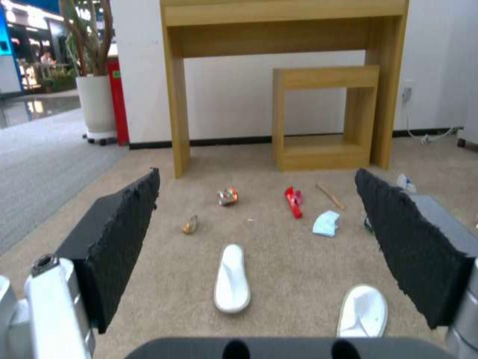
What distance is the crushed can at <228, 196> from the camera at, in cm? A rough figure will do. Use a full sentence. The estimated depth of the crushed can at <228, 196> from the camera is 120cm.
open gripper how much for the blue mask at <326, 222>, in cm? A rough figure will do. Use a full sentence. A gripper closing on the blue mask at <326, 222> needs an opening of about 9cm.
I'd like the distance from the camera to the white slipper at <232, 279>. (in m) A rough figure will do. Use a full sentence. From the lens, the white slipper at <232, 279> is about 0.74m away.
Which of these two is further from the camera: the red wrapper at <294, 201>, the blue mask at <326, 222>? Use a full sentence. Checking the red wrapper at <294, 201> against the blue mask at <326, 222>, the farther from the camera turns out to be the red wrapper.
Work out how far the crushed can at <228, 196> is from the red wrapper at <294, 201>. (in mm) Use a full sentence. The distance of the crushed can at <228, 196> from the red wrapper at <294, 201> is about 326mm.
